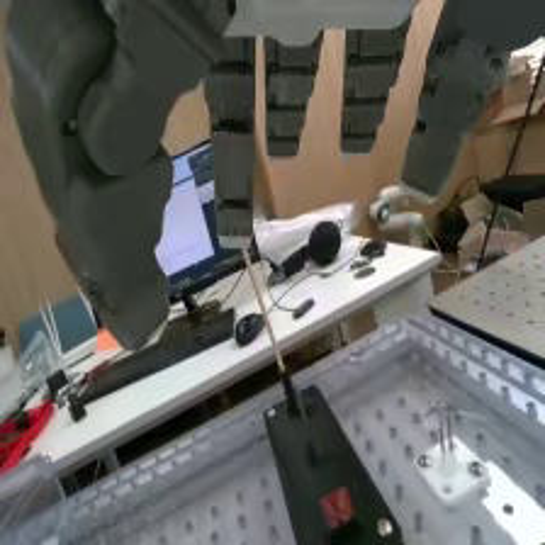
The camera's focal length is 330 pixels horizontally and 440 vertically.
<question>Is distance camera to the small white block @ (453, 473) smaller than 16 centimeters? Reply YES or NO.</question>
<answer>NO</answer>
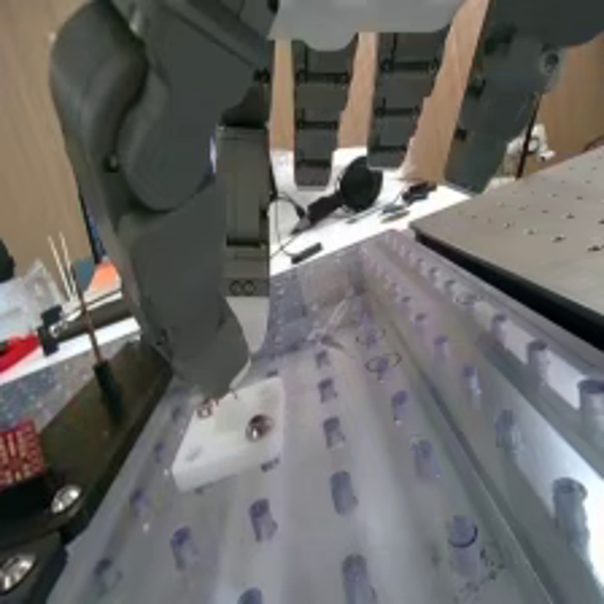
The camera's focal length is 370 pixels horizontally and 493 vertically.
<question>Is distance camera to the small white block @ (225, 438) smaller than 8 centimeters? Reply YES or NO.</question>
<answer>NO</answer>
